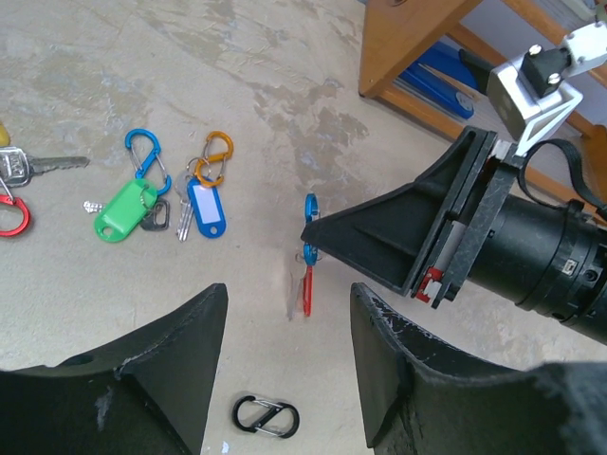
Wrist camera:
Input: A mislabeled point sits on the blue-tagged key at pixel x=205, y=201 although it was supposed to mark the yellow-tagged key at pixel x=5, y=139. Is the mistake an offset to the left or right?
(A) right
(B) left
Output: A
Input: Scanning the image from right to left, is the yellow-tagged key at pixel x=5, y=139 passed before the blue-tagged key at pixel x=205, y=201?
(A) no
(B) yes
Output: A
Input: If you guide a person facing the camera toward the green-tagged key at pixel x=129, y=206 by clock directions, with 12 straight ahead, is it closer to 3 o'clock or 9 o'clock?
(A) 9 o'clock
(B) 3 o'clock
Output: B
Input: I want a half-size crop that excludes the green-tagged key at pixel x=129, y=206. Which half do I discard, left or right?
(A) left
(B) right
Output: A
